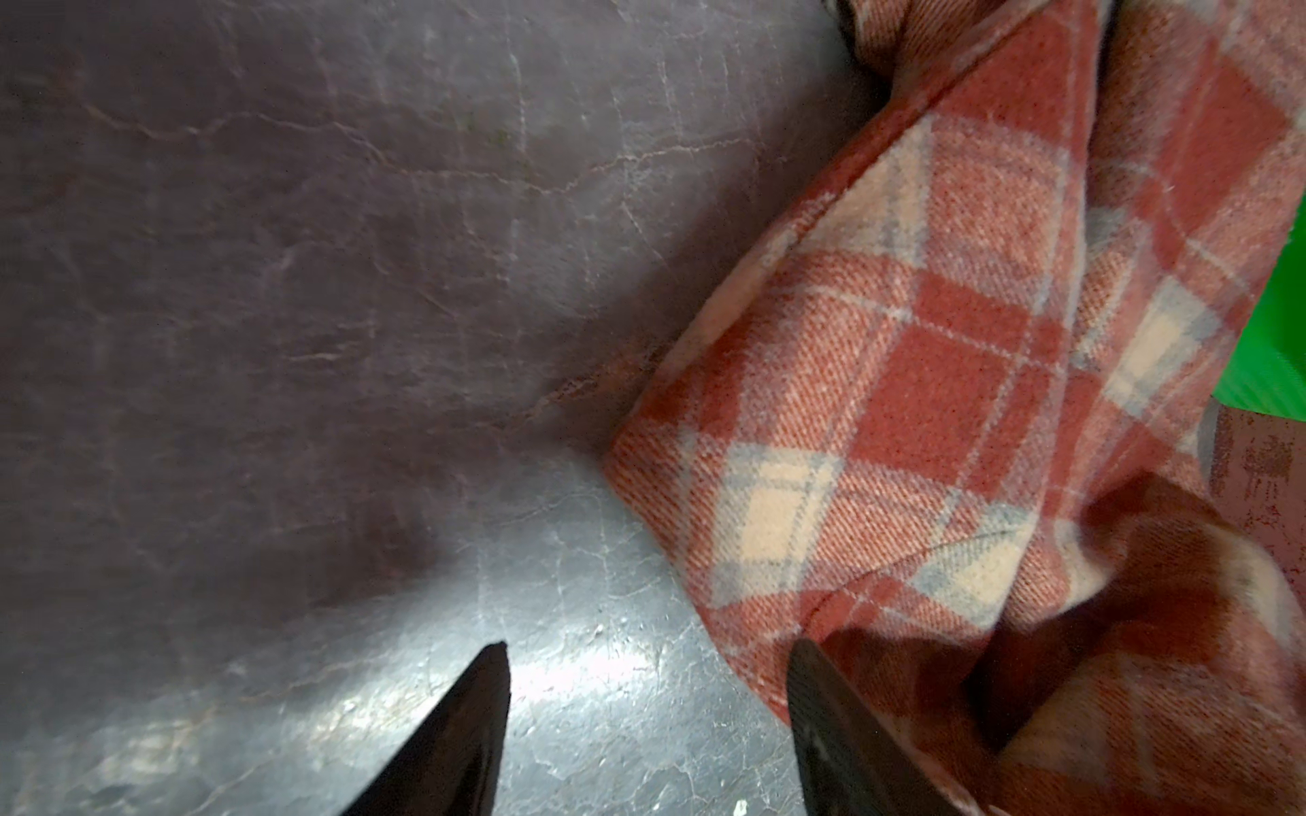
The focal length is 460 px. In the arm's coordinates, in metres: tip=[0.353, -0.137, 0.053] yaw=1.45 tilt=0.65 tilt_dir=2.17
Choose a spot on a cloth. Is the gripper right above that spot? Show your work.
Cloth: at (905, 466)
Going straight down, the gripper lands at: (567, 586)
Offset right in the image ≈ 0.085 m
Offset up in the image ≈ 0.031 m
Image right, in the arm's axes = (cos(yaw), sin(yaw)) = (cos(1.45), sin(1.45)) = (0.121, 0.993)
Image up, in the arm's axes = (-sin(yaw), cos(yaw)) = (-0.993, 0.121)
Move = offset right × image right + offset up × image up = 0.085 × (0.121, 0.993) + 0.031 × (-0.993, 0.121) = (-0.020, 0.088) m
Goal = tip + move = (0.353, -0.137) + (-0.020, 0.088) = (0.333, -0.049) m
Distance to move = √((-0.020)² + 0.088²) = 0.090 m
Lined up (within 0.02 m)? 0.090 ≥ 0.02, so no
